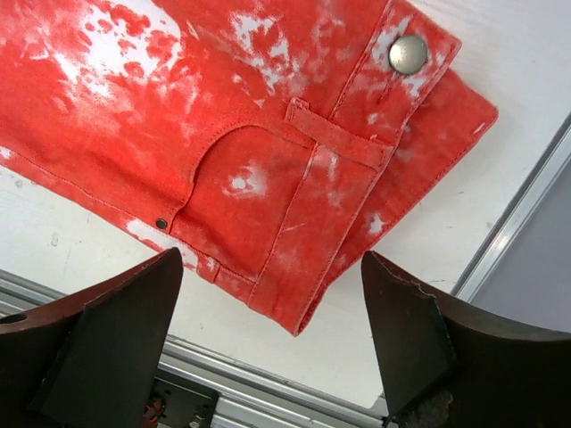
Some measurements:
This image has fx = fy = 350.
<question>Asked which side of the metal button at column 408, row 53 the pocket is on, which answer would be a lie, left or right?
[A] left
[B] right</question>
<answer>B</answer>
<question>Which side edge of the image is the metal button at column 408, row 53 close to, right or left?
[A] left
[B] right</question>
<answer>B</answer>
